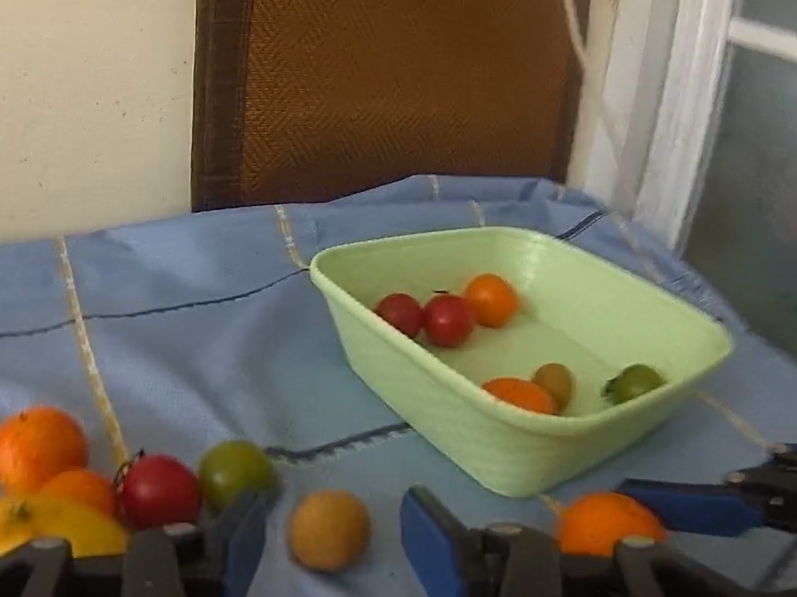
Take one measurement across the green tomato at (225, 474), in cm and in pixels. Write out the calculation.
Actual size ≈ 2.7 cm
Edge pixels: (200, 483), (270, 460)
Size in the image = √((270 − 200)² + (483 − 460)²) = 74 px
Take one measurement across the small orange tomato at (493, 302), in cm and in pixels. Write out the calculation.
Actual size ≈ 3.3 cm
Edge pixels: (479, 275), (505, 324)
Size in the image = √((505 − 479)² + (324 − 275)²) = 55 px
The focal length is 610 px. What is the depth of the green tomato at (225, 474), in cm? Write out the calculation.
Depth = focal length × actual size / size in the image = 610 × 2.7 / 74 = 22.3 cm
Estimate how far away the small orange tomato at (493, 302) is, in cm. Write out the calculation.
Depth = focal length × actual size / size in the image = 610 × 3.3 / 55 = 36.6 cm
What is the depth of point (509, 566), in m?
0.089
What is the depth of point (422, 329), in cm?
33.4
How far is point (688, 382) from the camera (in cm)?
22.6
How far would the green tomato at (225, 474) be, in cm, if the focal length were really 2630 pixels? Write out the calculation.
Depth = focal length × actual size / size in the image = 2630 × 2.7 / 74 = 96.0 cm
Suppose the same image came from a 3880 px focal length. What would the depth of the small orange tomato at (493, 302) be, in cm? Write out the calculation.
Depth = focal length × actual size / size in the image = 3880 × 3.3 / 55 = 232.8 cm
